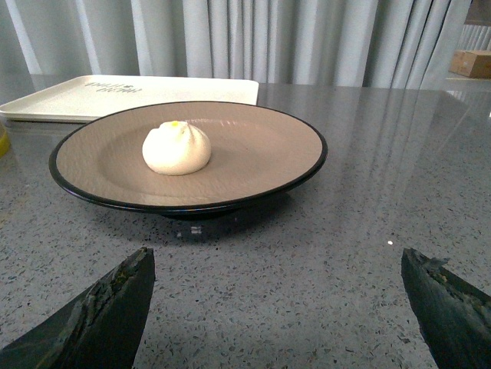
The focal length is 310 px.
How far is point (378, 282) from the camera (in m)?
0.19
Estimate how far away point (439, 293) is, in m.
0.08
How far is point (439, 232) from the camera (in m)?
0.24
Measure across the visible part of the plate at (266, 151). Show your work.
True size ≈ 20.3 cm
Opposite edges: (49, 168), (327, 150)
Apparent size = sqrt((327 - 49)^2 + (168 - 150)^2) = 279 px
